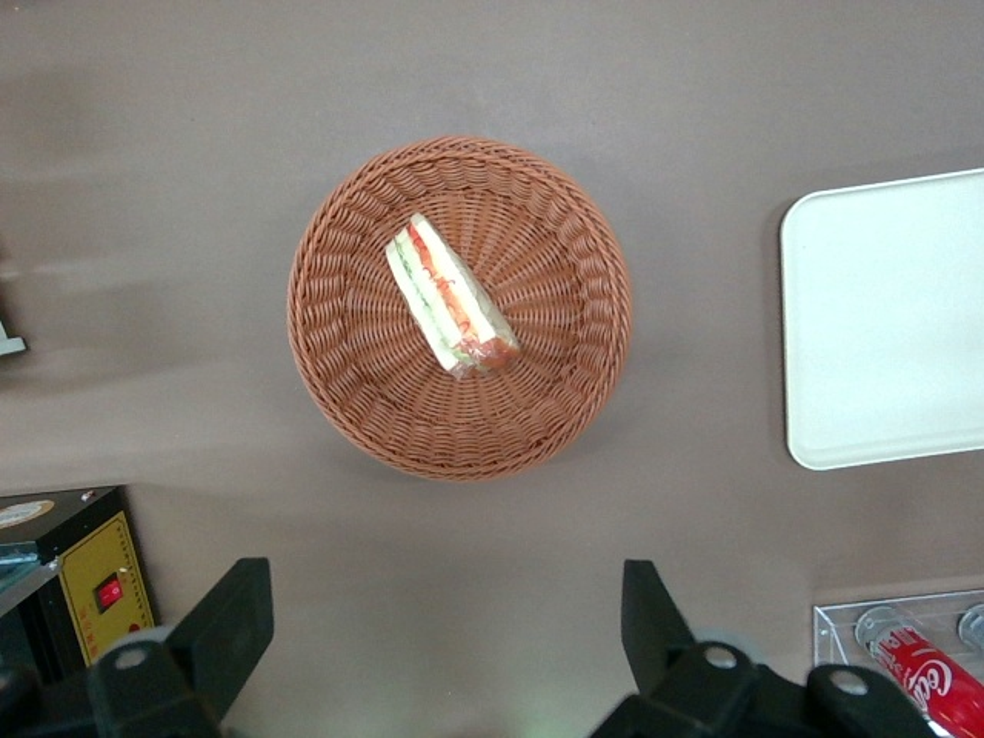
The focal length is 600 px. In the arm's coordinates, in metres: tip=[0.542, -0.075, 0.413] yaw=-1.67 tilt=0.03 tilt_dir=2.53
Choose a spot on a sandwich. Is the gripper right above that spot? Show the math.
Sandwich: pixel (448, 297)
Going straight down, the gripper lands at: (487, 348)
Offset right in the image ≈ -0.027 m
Offset up in the image ≈ 0.054 m
Image right, in the arm's axes = (cos(yaw), sin(yaw)) = (cos(-1.67), sin(-1.67)) = (-0.099, -0.995)
Image up, in the arm's axes = (-sin(yaw), cos(yaw)) = (0.995, -0.099)
Move = offset right × image right + offset up × image up = -0.027 × (-0.099, -0.995) + 0.054 × (0.995, -0.099) = (0.056, 0.022) m
New position = tip + move = (0.542, -0.075) + (0.056, 0.022) = (0.598, -0.053) m
Distance to move = √(0.056² + 0.022²) = 0.060 m
Lined up (within 0.02 m)? 0.060 ≥ 0.02, so no
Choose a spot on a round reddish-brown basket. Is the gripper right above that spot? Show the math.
Round reddish-brown basket: pixel (331, 354)
Going straight down, the gripper lands at: (487, 348)
Offset right in the image ≈ -0.141 m
Offset up in the image ≈ -0.001 m
Image right, in the arm's axes = (cos(yaw), sin(yaw)) = (cos(-1.67), sin(-1.67)) = (-0.099, -0.995)
Image up, in the arm's axes = (-sin(yaw), cos(yaw)) = (0.995, -0.099)
Move = offset right × image right + offset up × image up = -0.141 × (-0.099, -0.995) + (-0.001) × (0.995, -0.099) = (0.013, 0.140) m
New position = tip + move = (0.542, -0.075) + (0.013, 0.140) = (0.555, 0.065) m
Distance to move = √(0.013² + 0.140²) = 0.141 m
Lined up (within 0.02 m)? 0.141 ≥ 0.02, so no
